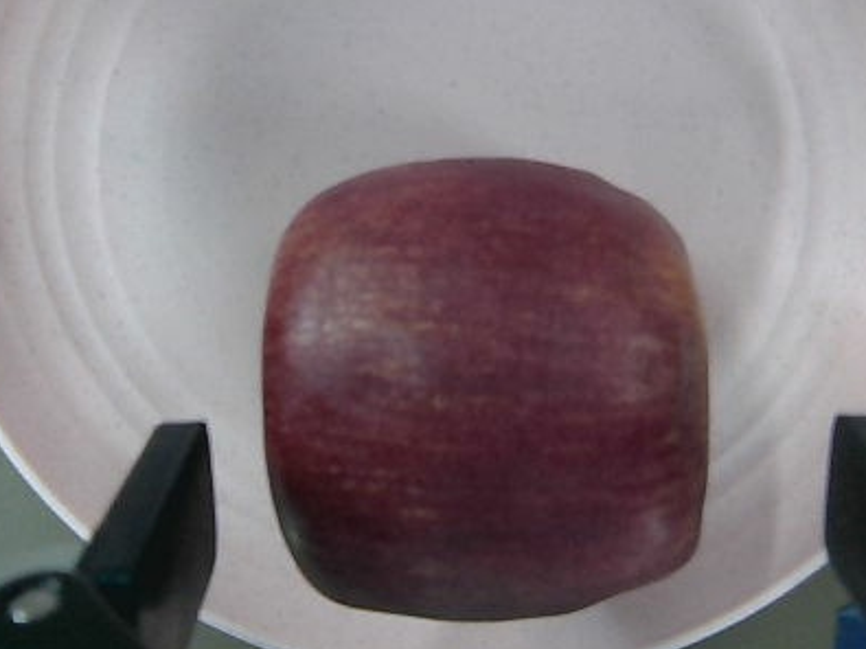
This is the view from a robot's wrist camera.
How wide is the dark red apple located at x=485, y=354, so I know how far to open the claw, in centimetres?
6.3 centimetres
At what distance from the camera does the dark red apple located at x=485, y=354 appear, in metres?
0.140 metres
